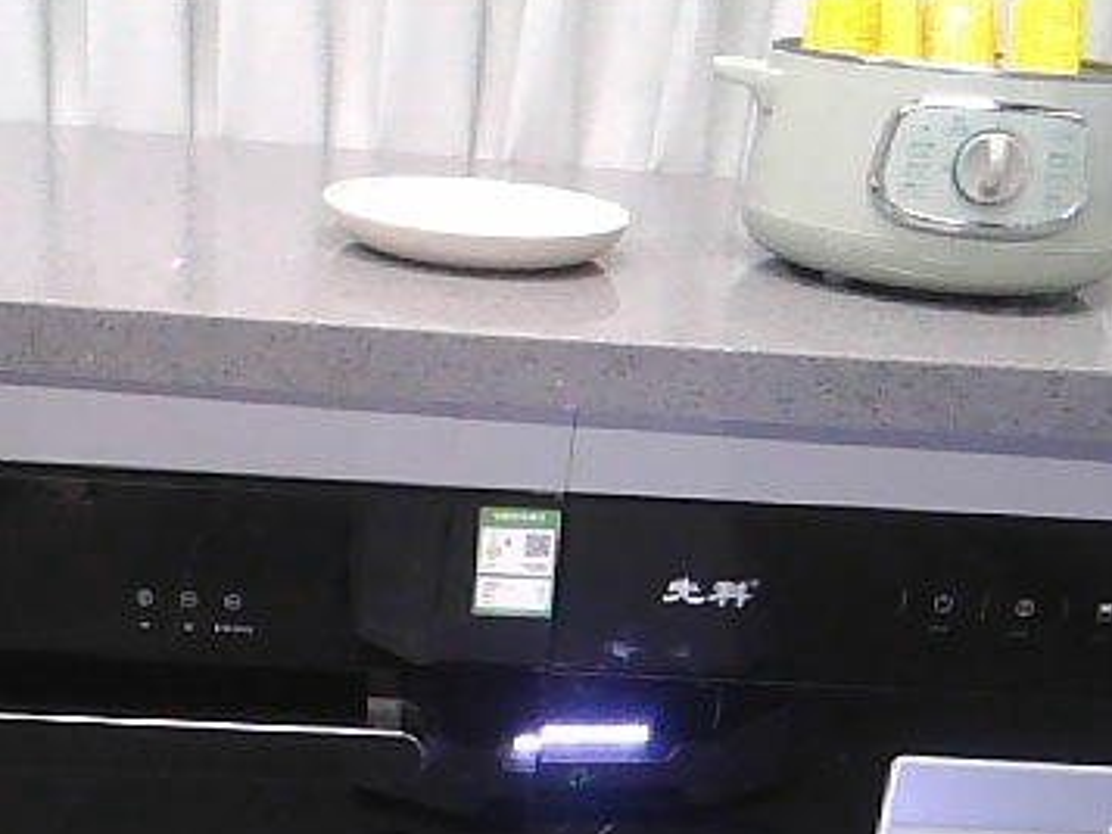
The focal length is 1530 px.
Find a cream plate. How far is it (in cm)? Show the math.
Location: (512, 234)
Edge pixels: (339, 218), (623, 229)
Size in the image = sqrt((623 - 339)**2 + (229 - 218)**2) = 284 px
Physical size ~ 17.4 cm
Depth = focal length * physical size / size in the image = 1530 * 17.4 / 284 = 93.7 cm
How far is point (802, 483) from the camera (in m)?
0.845
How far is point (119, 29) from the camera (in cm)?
132.8
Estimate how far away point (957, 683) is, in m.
0.899
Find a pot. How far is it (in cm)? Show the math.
Location: (901, 172)
Edge pixels: (947, 289), (965, 66)
Size in the image = sqrt((965 - 947)**2 + (289 - 66)**2) = 224 px
Physical size ~ 12.5 cm
Depth = focal length * physical size / size in the image = 1530 * 12.5 / 224 = 85.4 cm
